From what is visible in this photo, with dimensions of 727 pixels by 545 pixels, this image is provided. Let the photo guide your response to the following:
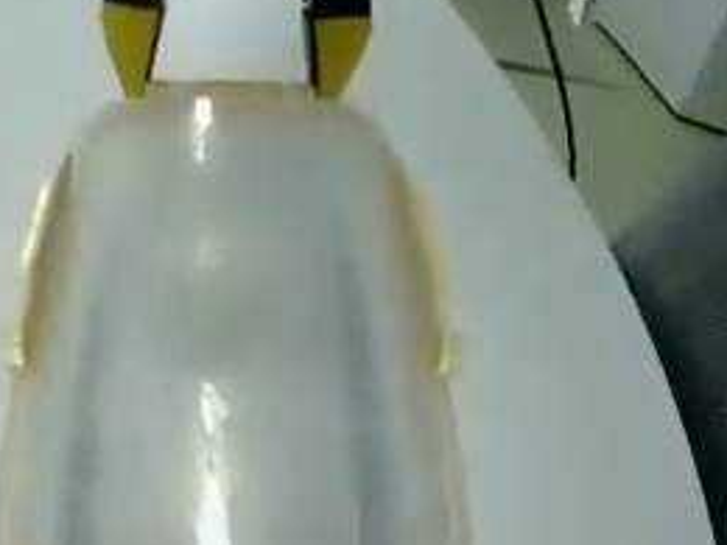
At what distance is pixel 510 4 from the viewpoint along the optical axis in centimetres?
283.0

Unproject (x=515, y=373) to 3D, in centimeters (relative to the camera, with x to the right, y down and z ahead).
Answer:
(6.5, 4.0, 24.1)

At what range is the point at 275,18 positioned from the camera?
0.397 metres

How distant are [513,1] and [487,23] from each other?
0.473 m

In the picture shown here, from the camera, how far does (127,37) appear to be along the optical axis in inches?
7.12

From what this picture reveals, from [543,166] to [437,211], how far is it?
0.094 m

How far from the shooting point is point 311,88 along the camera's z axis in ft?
0.704

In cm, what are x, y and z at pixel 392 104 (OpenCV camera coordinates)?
(2.1, -10.1, 34.8)

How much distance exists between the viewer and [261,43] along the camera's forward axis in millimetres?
370

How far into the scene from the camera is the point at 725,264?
10.87 inches

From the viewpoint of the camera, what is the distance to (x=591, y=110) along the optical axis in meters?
2.284

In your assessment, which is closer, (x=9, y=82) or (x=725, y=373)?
(x=725, y=373)

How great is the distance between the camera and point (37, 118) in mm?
289

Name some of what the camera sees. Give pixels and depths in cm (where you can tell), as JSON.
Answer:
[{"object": "desk", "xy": [686, 9]}, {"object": "table", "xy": [239, 46], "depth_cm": 36.3}]

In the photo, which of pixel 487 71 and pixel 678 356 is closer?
pixel 678 356

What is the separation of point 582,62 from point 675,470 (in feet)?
9.041

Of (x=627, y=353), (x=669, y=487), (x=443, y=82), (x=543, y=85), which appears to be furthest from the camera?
(x=543, y=85)
